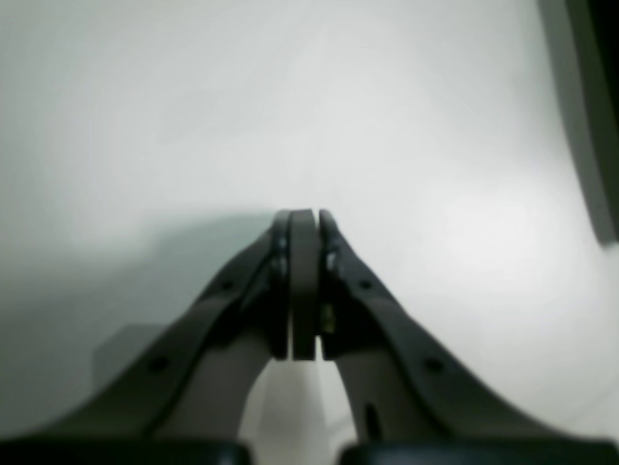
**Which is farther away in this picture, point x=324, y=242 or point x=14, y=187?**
Point x=14, y=187.

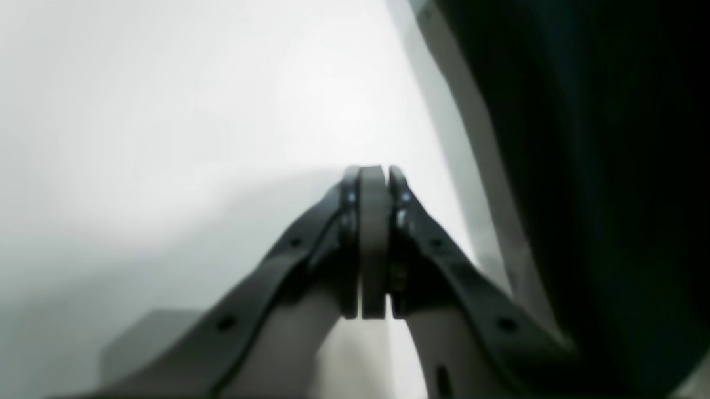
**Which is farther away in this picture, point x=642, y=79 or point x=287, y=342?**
Point x=642, y=79.

